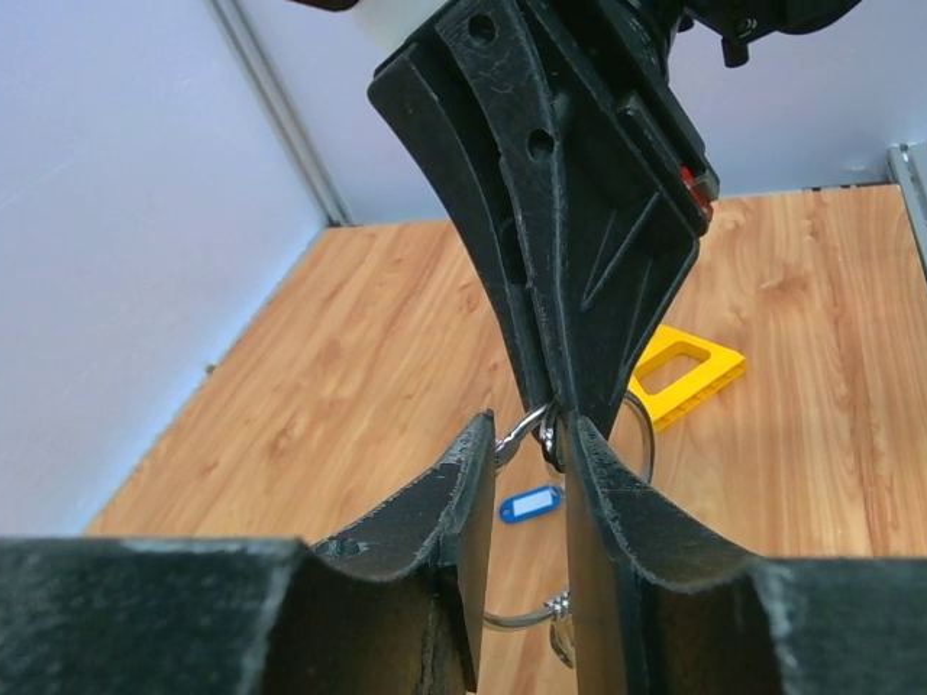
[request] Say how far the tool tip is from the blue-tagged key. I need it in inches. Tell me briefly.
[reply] Close to 12.7 in.
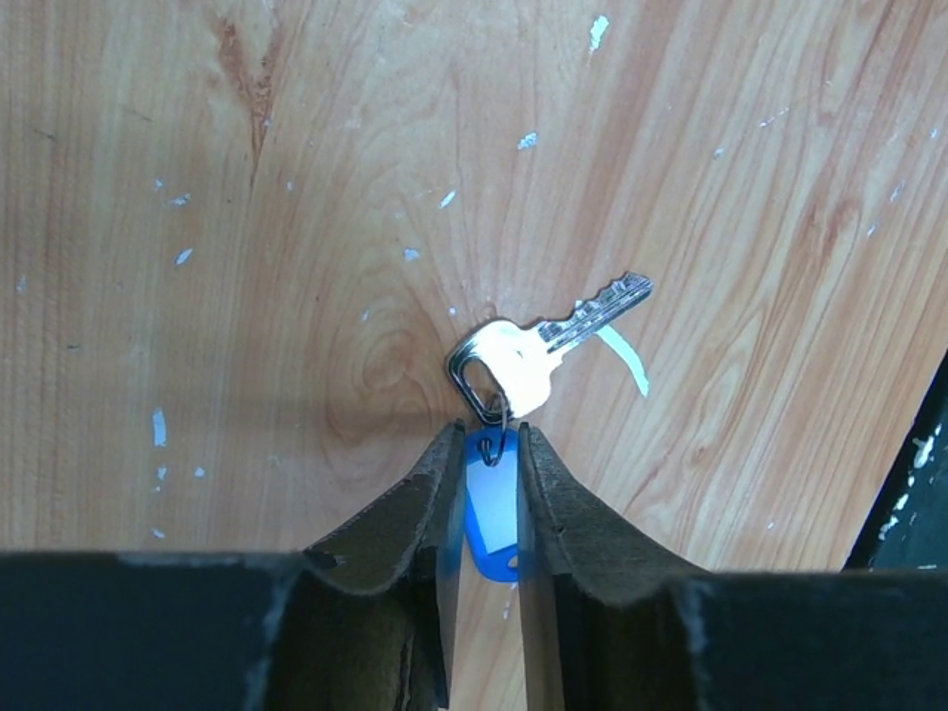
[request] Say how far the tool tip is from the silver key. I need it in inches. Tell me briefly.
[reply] Close to 0.8 in.
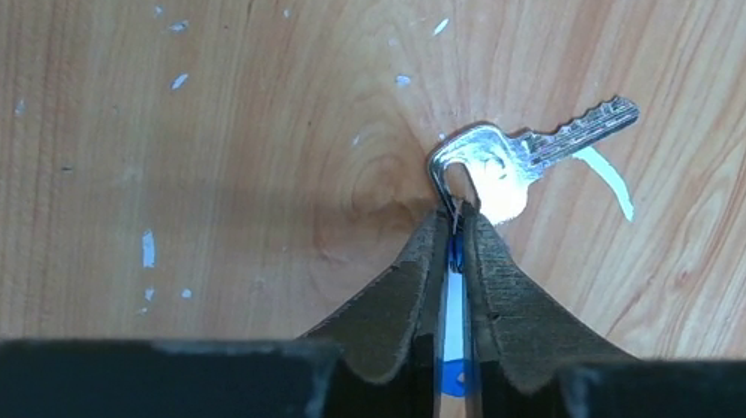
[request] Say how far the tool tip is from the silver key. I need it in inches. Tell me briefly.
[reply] Close to 0.7 in.
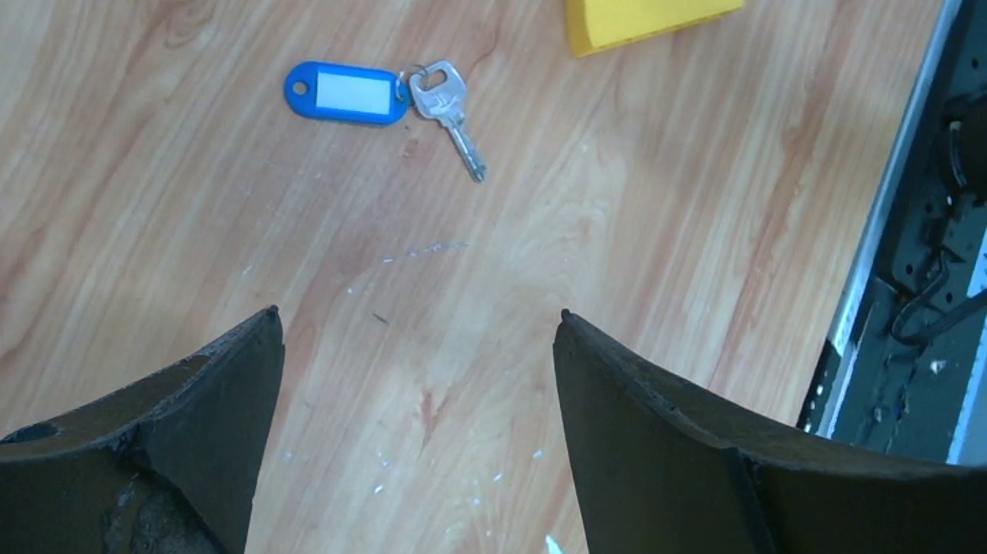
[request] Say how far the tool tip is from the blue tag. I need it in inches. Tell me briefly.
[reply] Close to 4.6 in.
